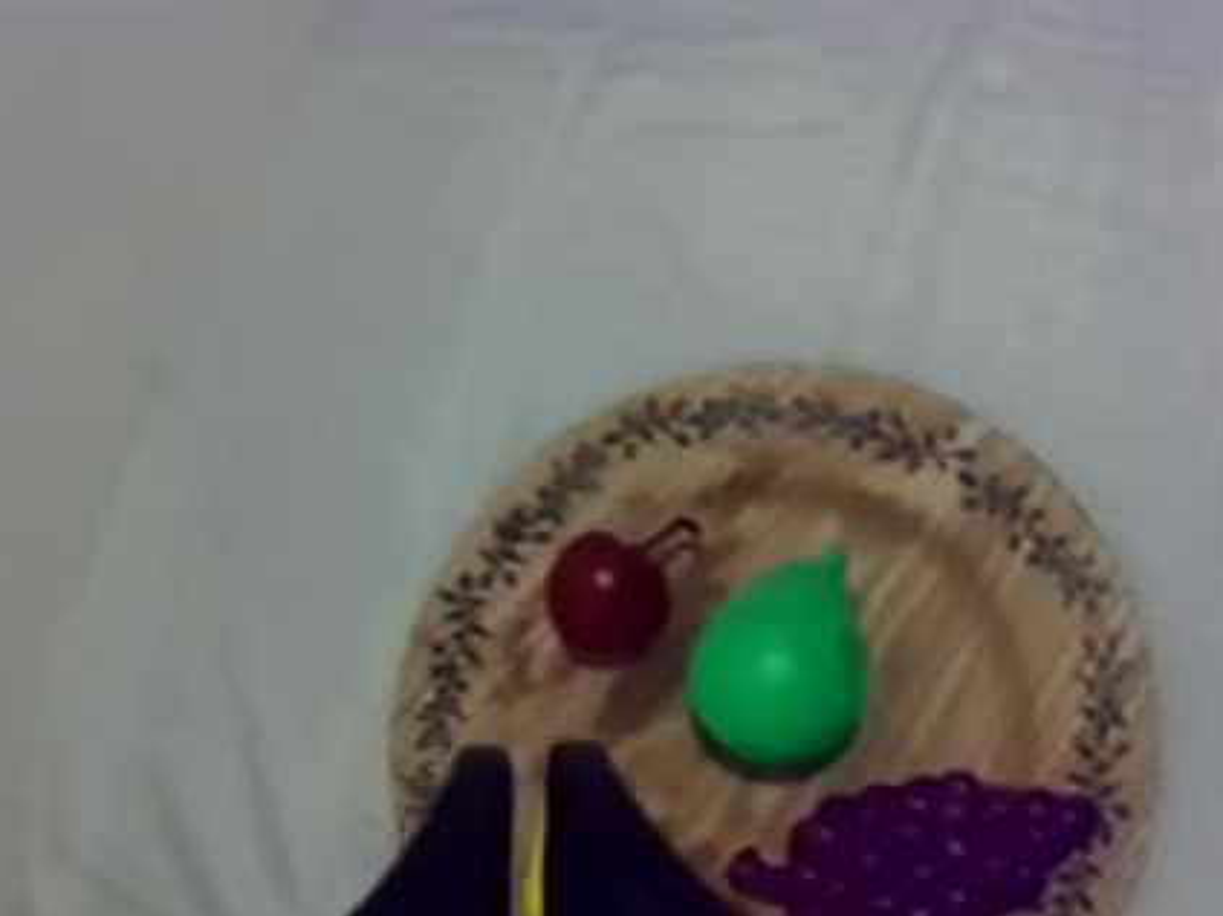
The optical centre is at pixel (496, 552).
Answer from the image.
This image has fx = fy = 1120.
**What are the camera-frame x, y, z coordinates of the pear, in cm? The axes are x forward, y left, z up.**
[39.6, -10.1, -4.1]

